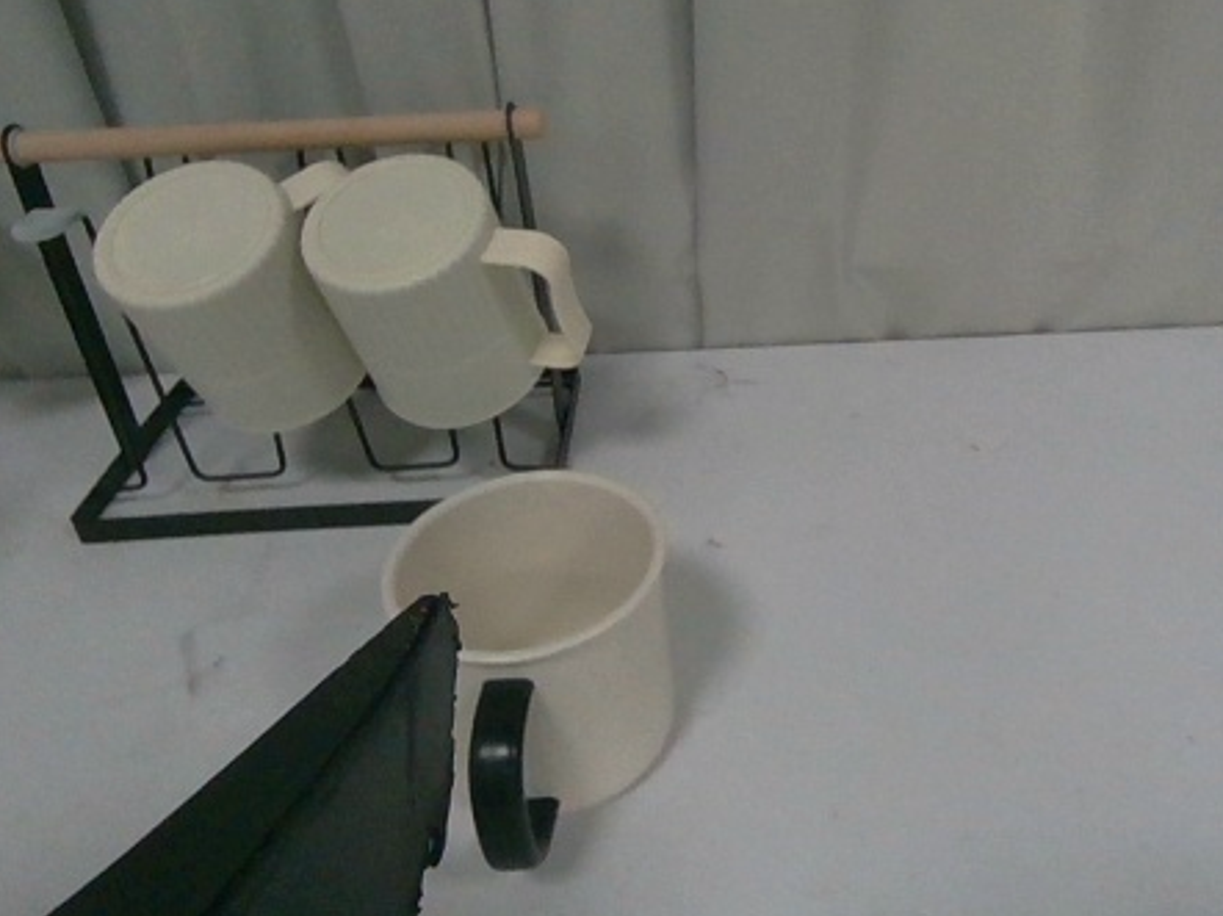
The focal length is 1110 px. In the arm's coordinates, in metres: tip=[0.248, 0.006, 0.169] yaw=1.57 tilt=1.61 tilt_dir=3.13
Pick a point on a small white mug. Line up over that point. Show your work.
Small white mug: at (413, 258)
Where the gripper would land: below the picture
Gap right in the picture: about -0.150 m
Gap up in the picture: about 0.317 m
Picture right, in the arm's axes = (cos(yaw), sin(yaw)) = (cos(1.57), sin(1.57)) = (0.001, 1.000)
Picture up, in the arm's axes = (-sin(yaw), cos(yaw)) = (-1.000, 0.001)
Move = gap right * picture right + gap up * picture up = -0.150 * (0.001, 1.000) + 0.317 * (-1.000, 0.001) = (-0.317, -0.150) m
Target = tip + move = (0.248, 0.006) + (-0.317, -0.150) = (-0.069, -0.144) m
Length of the move = sqrt((-0.317)^2 + (-0.150)^2) = 0.351 m
Lined up before moving (within 0.02 m)? 0.351 >= 0.02, so no
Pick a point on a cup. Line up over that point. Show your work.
Cup: at (546, 560)
Where the gripper would land: below the picture
Gap right in the picture: about -0.102 m
Gap up in the picture: about 0.264 m
Picture right, in the arm's axes = (cos(yaw), sin(yaw)) = (cos(1.57), sin(1.57)) = (0.001, 1.000)
Picture up, in the arm's axes = (-sin(yaw), cos(yaw)) = (-1.000, 0.001)
Move = gap right * picture right + gap up * picture up = -0.102 * (0.001, 1.000) + 0.264 * (-1.000, 0.001) = (-0.264, -0.102) m
Target = tip + move = (0.248, 0.006) + (-0.264, -0.102) = (-0.016, -0.096) m
Length of the move = sqrt((-0.264)^2 + (-0.102)^2) = 0.283 m
Lined up before moving (within 0.02 m)? 0.283 >= 0.02, so no
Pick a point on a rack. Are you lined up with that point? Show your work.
Rack: at (491, 139)
Where the gripper would land: below the picture
Gap right in the picture: about -0.137 m
Gap up in the picture: about 0.406 m
Picture right, in the arm's axes = (cos(yaw), sin(yaw)) = (cos(1.57), sin(1.57)) = (0.001, 1.000)
Picture up, in the arm's axes = (-sin(yaw), cos(yaw)) = (-1.000, 0.001)
Move = gap right * picture right + gap up * picture up = -0.137 * (0.001, 1.000) + 0.406 * (-1.000, 0.001) = (-0.406, -0.137) m
Target = tip + move = (0.248, 0.006) + (-0.406, -0.137) = (-0.158, -0.131) m
Length of the move = sqrt((-0.406)^2 + (-0.137)^2) = 0.428 m
Lined up (within 0.02 m)? 0.428 >= 0.02, so no
